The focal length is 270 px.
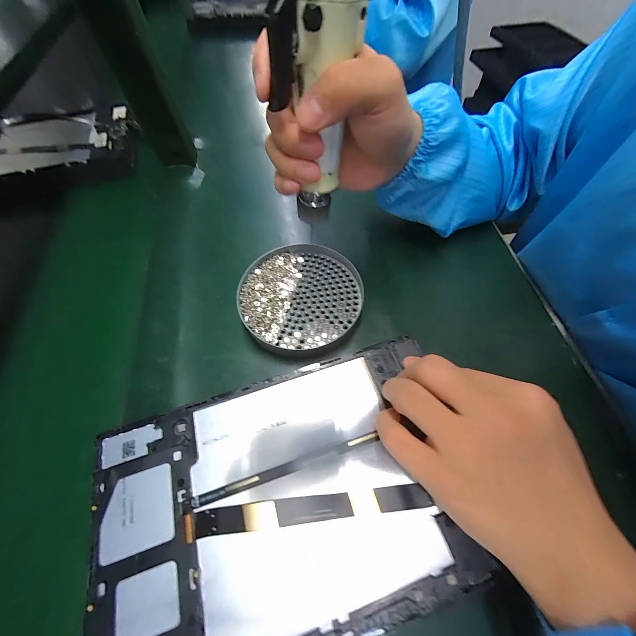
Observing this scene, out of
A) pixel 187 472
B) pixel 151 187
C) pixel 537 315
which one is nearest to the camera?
pixel 187 472

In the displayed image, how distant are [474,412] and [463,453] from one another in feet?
0.069

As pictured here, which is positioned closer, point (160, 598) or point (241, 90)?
point (160, 598)

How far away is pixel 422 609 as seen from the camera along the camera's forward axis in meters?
0.143

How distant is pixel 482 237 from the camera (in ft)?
0.953

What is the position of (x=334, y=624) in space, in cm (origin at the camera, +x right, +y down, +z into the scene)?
(0.9, 16.2, 14.3)

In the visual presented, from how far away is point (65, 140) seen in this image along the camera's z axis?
39.6 centimetres

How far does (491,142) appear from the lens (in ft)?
0.804

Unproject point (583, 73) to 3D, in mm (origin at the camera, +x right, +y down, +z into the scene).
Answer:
(196, -180, 199)

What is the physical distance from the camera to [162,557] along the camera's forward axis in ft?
0.507

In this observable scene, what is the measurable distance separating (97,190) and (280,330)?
1.068 ft

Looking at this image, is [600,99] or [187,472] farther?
[600,99]

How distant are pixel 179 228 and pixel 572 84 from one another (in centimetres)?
37.9

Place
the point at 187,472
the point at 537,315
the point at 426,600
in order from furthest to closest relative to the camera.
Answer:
the point at 537,315
the point at 187,472
the point at 426,600

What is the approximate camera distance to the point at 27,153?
0.357 metres

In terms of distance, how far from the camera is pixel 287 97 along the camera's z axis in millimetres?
147

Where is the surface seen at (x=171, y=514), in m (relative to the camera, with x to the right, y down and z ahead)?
(-0.089, 0.120, 0.164)

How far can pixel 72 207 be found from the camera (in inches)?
13.59

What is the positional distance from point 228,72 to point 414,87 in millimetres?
371

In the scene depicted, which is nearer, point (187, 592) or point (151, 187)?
point (187, 592)

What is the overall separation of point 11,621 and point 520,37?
212.4 centimetres

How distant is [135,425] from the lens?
0.621ft

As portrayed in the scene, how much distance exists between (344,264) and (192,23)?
77.2cm
